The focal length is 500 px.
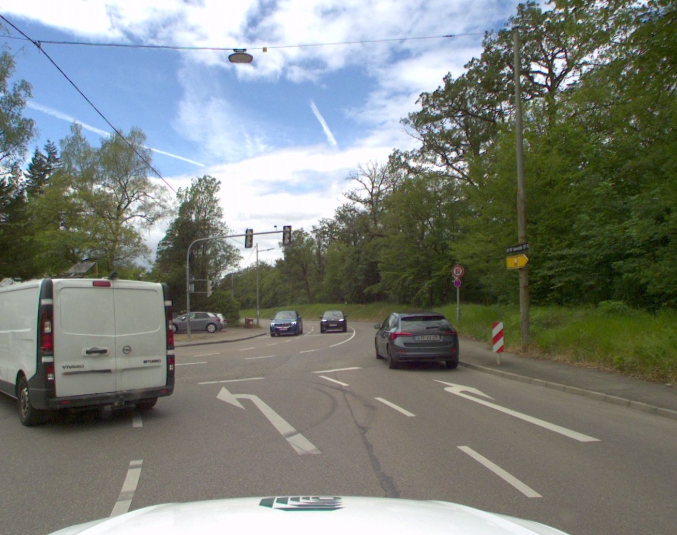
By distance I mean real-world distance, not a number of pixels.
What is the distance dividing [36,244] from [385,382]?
1135 inches

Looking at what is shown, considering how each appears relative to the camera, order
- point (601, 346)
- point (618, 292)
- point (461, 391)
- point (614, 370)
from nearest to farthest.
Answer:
point (461, 391)
point (614, 370)
point (601, 346)
point (618, 292)

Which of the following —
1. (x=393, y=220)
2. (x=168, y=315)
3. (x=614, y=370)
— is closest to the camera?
(x=168, y=315)

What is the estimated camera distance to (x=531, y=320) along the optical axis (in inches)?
622

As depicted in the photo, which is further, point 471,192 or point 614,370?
point 471,192

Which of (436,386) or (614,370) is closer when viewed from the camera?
(436,386)

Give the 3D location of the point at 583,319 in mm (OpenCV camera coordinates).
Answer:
(6474, 1428, 14057)

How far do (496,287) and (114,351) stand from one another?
3410cm

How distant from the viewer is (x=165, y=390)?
257 inches

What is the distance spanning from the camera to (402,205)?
4556 cm

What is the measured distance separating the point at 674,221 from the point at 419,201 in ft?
104

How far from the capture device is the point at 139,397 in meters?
6.20

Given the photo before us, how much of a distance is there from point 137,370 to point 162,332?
60cm

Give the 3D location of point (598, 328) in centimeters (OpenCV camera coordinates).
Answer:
(591, 142, 1210)

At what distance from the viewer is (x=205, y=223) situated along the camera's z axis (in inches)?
1836

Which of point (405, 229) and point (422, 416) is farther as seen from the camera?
point (405, 229)

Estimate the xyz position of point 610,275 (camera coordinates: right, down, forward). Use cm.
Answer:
(981, 37, 1941)

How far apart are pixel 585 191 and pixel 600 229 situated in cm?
227

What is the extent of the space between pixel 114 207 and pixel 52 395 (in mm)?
37206

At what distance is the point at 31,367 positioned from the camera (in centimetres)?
592

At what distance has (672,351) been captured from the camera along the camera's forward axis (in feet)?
30.5

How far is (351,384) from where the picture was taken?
32.2 feet

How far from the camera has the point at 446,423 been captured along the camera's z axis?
649cm
